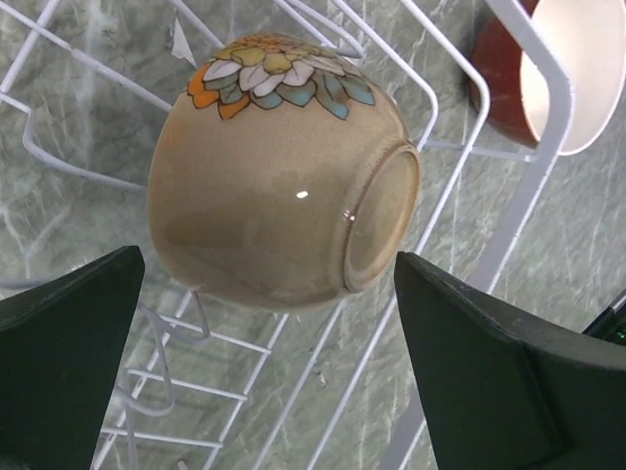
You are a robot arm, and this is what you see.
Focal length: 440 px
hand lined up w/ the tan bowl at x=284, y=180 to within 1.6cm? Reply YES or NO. NO
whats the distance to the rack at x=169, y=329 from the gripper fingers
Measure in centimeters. 11.4cm
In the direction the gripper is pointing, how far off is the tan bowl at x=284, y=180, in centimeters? 1.0cm
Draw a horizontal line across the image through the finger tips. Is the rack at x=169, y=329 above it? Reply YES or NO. NO
